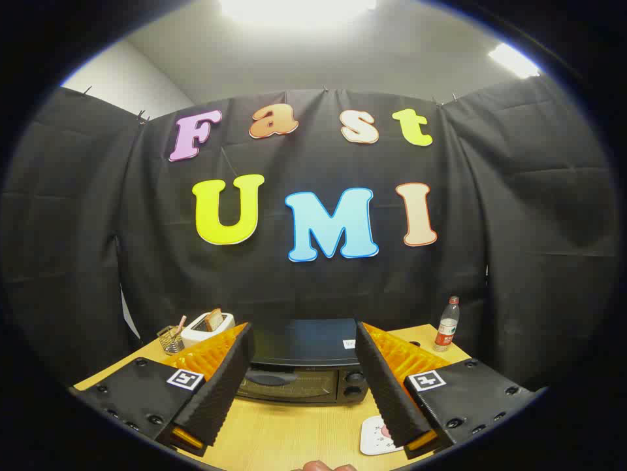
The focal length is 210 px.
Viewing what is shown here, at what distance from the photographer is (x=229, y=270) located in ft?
2.50

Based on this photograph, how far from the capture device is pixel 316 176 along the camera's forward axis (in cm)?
80.6

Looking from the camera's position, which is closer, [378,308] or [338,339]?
[338,339]

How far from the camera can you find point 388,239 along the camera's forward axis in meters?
0.81

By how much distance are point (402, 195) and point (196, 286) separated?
96.6 cm

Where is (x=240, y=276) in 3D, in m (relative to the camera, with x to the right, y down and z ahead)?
(-0.280, 0.180, 0.763)

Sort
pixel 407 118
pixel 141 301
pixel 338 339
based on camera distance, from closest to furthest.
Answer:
pixel 338 339 → pixel 141 301 → pixel 407 118

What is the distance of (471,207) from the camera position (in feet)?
2.61

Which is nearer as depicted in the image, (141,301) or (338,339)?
(338,339)

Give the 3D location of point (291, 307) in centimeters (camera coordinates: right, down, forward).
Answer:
(-8.4, 31.7, 76.8)

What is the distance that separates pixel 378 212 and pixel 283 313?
589 mm

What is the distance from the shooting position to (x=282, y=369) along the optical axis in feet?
1.04

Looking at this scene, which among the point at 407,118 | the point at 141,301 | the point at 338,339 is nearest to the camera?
the point at 338,339

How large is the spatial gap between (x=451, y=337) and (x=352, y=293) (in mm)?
442

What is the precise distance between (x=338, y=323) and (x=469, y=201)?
0.88 m

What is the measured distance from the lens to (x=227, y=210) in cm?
77.4

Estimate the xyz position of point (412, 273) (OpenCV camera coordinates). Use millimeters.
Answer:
(418, 180, 807)

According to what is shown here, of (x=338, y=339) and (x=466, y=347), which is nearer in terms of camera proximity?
(x=338, y=339)

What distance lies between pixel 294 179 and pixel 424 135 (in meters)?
0.73

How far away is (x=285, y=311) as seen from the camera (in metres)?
0.77

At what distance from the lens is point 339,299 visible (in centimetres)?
78.2

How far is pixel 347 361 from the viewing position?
1.068 feet

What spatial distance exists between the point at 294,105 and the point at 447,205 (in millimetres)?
900
